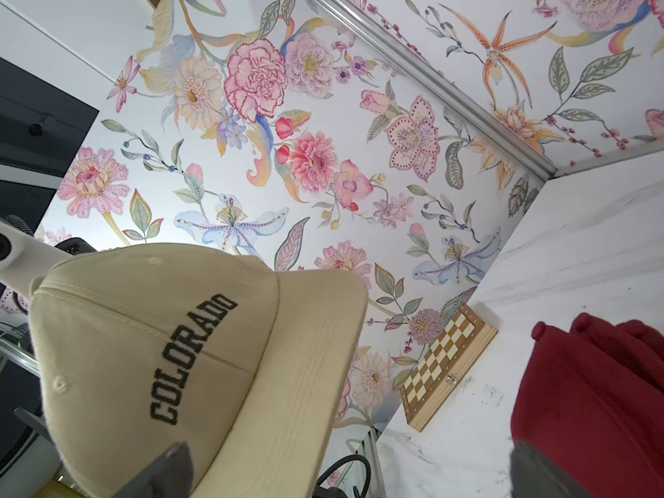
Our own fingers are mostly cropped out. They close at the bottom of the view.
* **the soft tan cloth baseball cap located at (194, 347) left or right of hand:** left
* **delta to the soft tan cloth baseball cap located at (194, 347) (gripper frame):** left 0.092 m, down 0.031 m and forward 0.090 m
